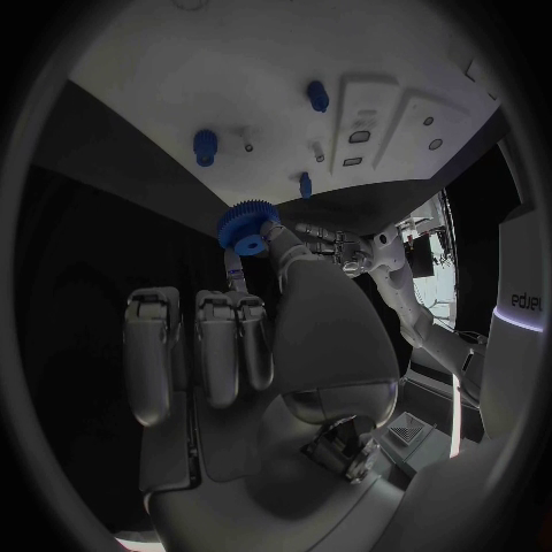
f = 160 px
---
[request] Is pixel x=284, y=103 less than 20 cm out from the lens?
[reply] yes
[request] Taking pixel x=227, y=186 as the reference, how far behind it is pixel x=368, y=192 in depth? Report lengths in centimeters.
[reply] Close to 6.5 cm.
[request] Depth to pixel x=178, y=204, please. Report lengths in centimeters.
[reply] Approximately 19.8 cm.
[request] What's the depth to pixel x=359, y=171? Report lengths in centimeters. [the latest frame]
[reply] Around 18.2 cm.
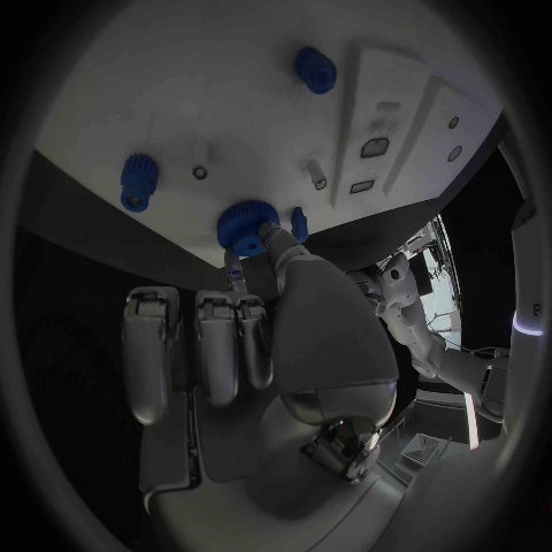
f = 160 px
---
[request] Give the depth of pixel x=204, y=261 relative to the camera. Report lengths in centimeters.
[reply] Close to 19.6 cm.
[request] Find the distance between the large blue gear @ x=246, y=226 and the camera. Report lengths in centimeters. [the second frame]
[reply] 12.9 cm.
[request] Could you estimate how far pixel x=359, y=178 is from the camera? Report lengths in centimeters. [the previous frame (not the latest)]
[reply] Its depth is about 20.2 cm.
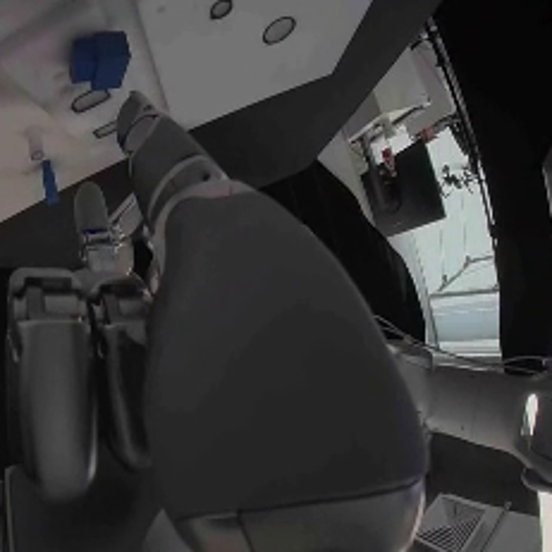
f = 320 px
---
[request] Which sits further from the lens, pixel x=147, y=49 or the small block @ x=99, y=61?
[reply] The more distant is pixel x=147, y=49.
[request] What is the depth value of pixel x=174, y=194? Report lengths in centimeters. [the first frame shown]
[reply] Approximately 17.2 cm.
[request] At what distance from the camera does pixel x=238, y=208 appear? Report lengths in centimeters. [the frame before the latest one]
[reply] About 12.0 cm from the camera.
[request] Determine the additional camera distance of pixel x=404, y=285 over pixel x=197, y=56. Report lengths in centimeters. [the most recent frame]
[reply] Estimated 140.3 cm.
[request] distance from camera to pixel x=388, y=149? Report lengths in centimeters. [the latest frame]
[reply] That's 163.4 cm.
